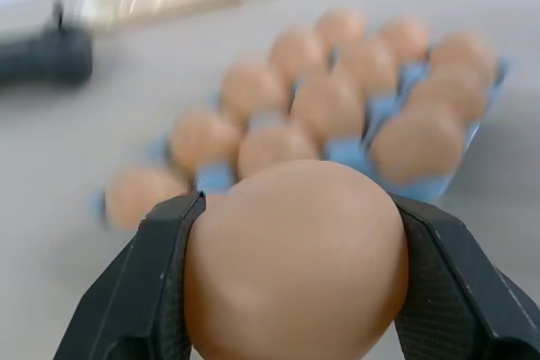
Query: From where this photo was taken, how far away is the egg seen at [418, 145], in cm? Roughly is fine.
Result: 20 cm
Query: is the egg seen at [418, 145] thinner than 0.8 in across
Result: Nope
